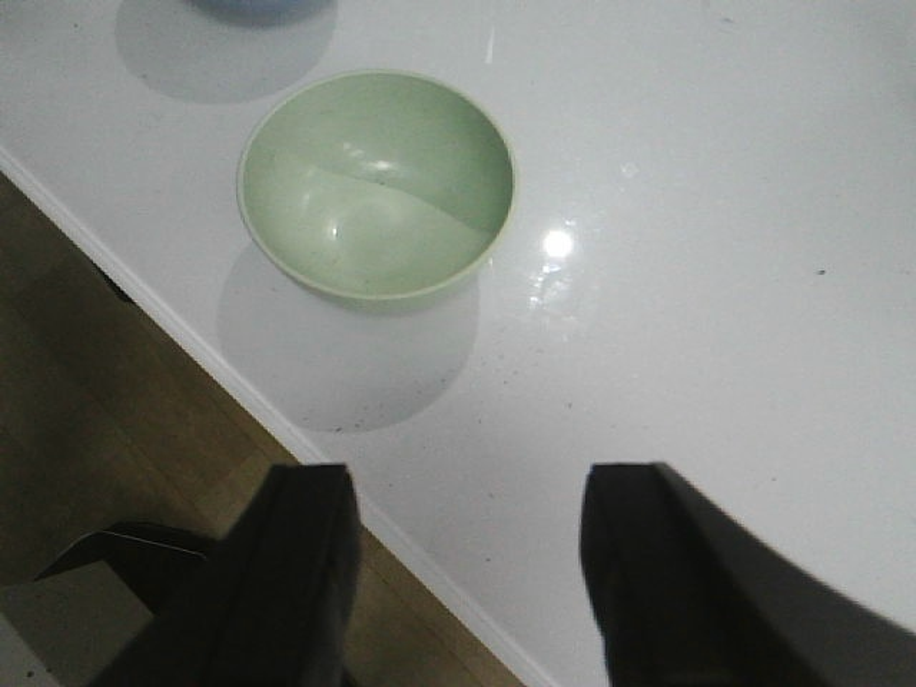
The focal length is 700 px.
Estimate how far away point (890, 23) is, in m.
0.485
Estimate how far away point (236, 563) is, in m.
0.086
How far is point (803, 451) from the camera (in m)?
0.354
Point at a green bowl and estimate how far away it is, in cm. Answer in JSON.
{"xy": [377, 172], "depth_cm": 40.5}
